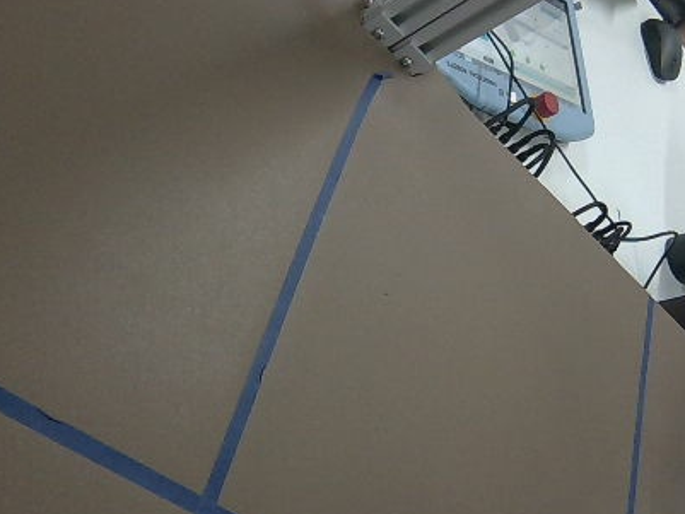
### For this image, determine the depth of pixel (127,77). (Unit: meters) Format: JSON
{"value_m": 0.46}

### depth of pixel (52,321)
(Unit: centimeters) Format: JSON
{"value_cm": 40}

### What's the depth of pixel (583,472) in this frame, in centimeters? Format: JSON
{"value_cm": 65}

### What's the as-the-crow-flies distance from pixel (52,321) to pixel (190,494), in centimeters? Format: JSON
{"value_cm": 11}

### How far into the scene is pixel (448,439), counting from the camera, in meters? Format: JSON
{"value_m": 0.56}

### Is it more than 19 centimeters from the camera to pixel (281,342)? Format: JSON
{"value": true}

